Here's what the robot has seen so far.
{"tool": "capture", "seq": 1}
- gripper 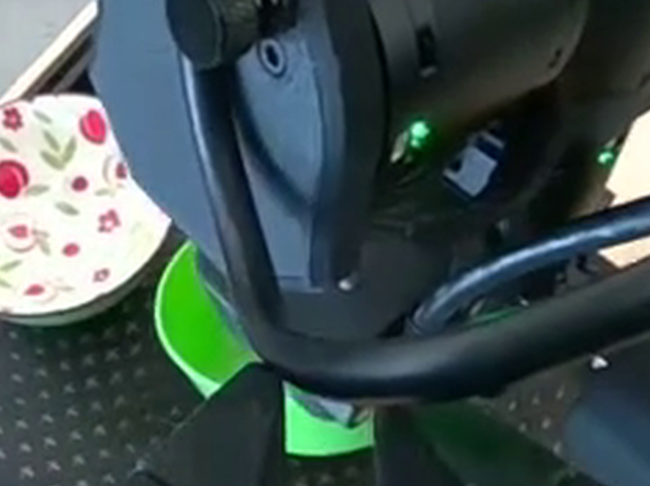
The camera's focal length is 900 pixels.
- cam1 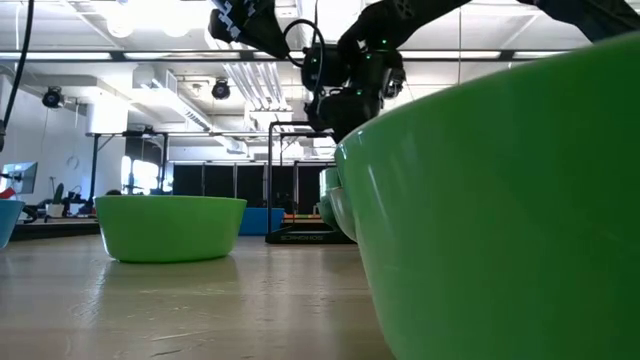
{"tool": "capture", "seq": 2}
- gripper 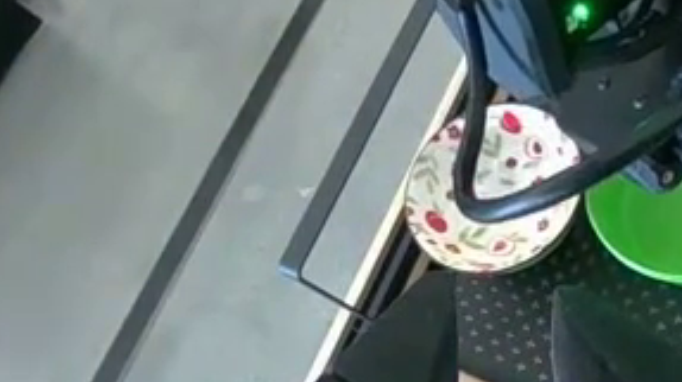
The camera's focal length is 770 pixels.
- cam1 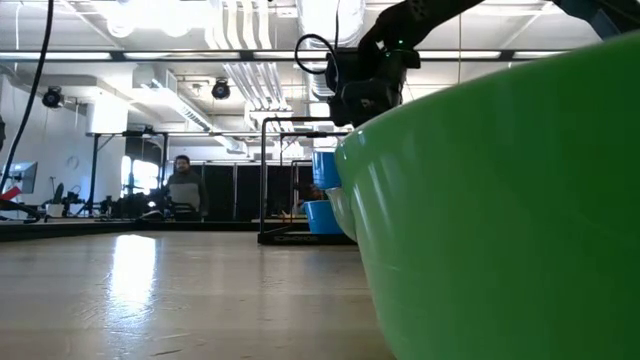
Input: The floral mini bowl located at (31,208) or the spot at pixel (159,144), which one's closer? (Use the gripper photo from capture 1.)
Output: The spot at pixel (159,144)
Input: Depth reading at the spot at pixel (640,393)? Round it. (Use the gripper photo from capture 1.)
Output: Approx. 0.22 m
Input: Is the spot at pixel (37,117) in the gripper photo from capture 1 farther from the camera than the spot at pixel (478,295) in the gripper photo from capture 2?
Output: No
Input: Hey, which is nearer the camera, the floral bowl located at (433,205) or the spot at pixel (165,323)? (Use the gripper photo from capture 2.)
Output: The floral bowl located at (433,205)
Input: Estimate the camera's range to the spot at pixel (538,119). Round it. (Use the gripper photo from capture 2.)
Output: Approx. 0.49 m
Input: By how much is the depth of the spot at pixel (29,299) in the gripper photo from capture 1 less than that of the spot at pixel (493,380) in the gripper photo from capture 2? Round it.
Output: 0.09 m
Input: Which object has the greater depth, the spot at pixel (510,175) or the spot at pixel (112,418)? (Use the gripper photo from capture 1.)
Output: The spot at pixel (112,418)
